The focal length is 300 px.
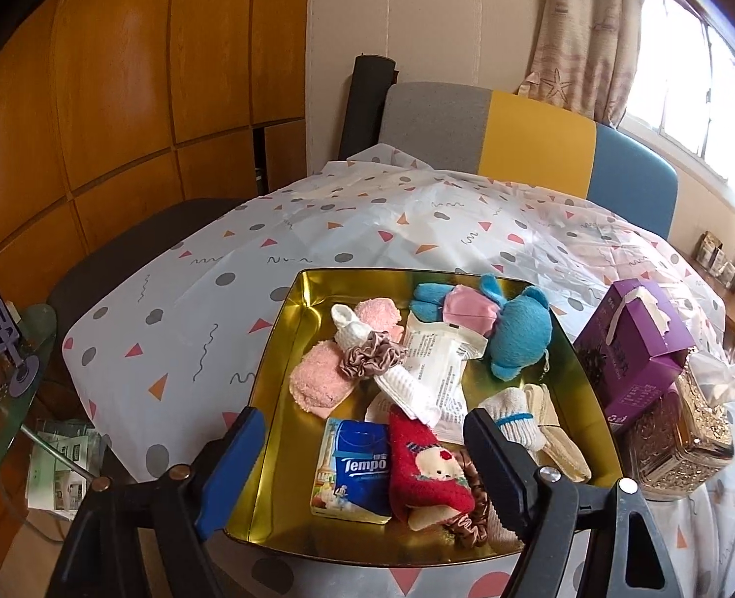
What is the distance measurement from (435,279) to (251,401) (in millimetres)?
237

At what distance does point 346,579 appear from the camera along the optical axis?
5.33 inches

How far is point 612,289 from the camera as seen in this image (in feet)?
0.73

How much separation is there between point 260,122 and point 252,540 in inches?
53.57

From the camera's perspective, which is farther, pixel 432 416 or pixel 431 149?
pixel 431 149

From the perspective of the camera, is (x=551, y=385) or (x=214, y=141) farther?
(x=214, y=141)

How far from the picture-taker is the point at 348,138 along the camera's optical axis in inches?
44.31

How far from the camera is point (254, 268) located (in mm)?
431

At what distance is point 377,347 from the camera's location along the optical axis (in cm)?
21.6

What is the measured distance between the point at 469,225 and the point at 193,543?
0.58 metres

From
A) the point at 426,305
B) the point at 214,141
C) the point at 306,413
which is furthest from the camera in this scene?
the point at 214,141

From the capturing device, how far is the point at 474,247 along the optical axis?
1.597ft

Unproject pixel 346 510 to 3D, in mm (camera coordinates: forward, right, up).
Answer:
(153, -12, -130)

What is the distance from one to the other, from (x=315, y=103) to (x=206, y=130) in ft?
2.16

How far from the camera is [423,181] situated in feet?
2.51

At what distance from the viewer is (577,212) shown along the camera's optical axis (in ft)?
2.32

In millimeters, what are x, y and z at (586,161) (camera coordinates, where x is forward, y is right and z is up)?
(726, 716, 471)
